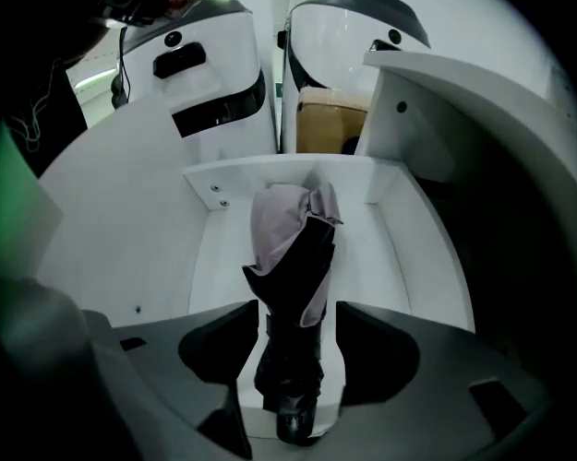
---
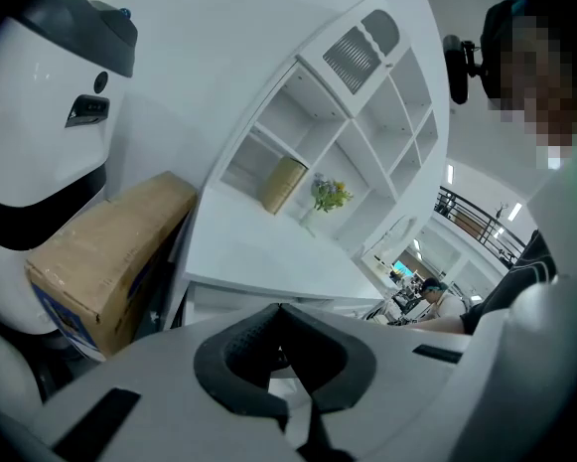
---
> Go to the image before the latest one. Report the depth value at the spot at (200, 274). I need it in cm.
17.1 centimeters
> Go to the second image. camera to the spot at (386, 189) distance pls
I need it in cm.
88.5 centimeters
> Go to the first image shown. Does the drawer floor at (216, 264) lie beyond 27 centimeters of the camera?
no
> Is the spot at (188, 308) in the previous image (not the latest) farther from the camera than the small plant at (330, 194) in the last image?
no
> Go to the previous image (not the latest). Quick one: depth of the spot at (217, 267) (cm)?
17.3 centimeters
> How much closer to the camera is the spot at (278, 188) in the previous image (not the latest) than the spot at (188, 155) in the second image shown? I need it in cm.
41.5 centimeters
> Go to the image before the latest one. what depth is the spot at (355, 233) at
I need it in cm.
18.9 centimeters
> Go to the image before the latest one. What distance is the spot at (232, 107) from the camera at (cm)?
36.6 centimeters
